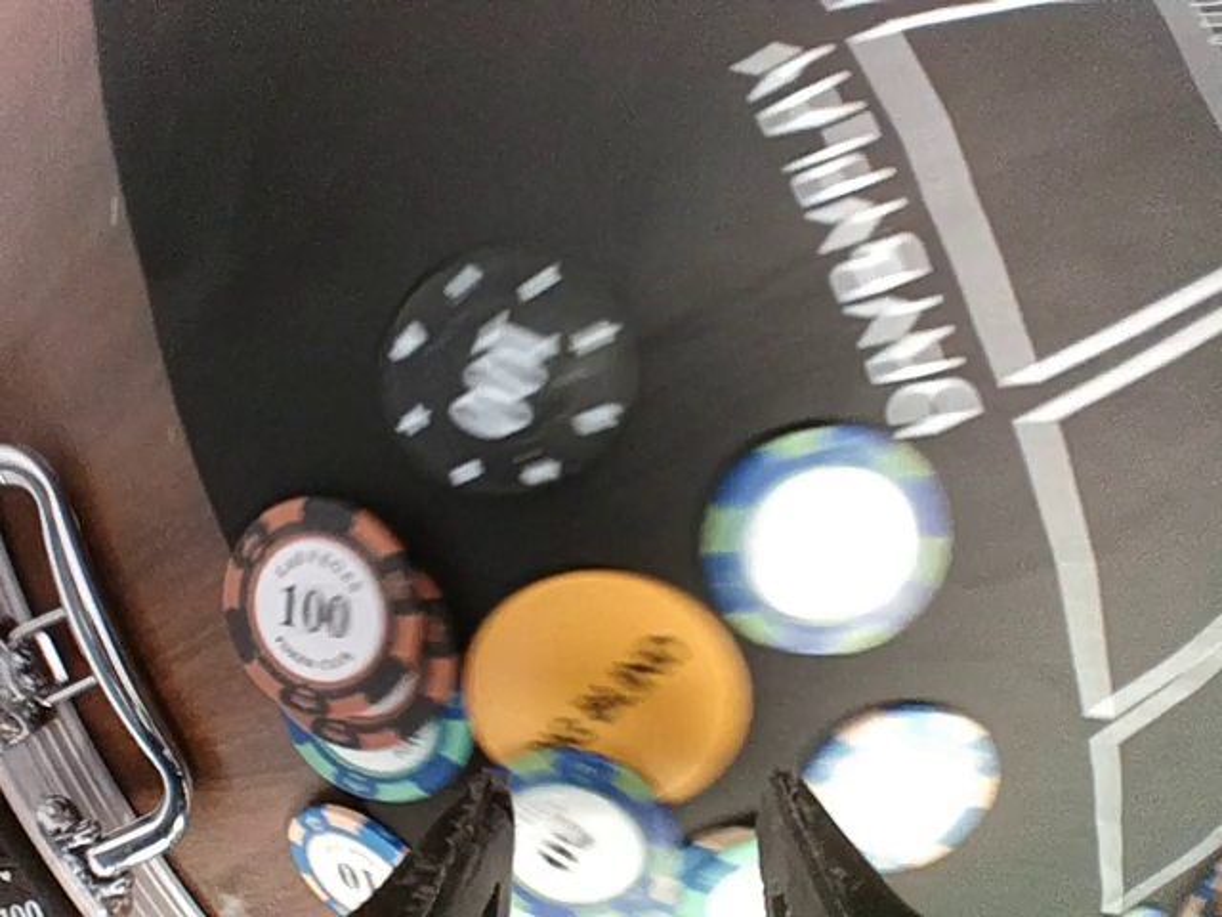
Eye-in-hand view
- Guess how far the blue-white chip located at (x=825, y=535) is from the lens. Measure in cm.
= 10.4
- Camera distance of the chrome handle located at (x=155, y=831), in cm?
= 10.6
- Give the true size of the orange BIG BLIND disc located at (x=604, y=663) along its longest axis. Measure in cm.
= 5.1
